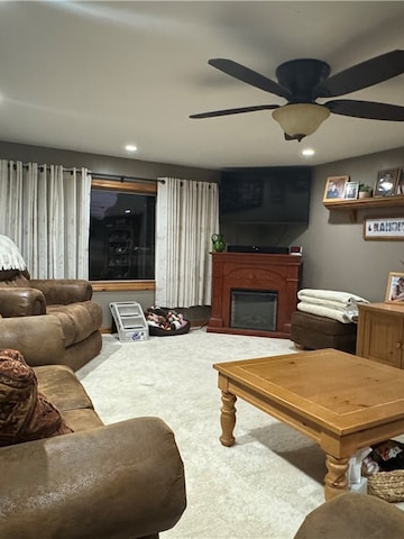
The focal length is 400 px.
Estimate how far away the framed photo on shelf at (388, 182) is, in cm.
409.0
